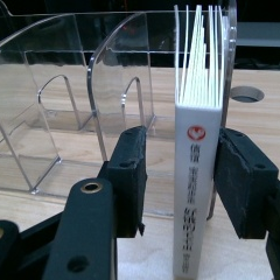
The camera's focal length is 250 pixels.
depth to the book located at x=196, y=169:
89 mm.
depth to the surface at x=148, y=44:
260 mm.
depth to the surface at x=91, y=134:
309 mm.
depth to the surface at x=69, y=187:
245 mm.
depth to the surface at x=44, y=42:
234 mm.
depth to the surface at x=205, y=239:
186 mm.
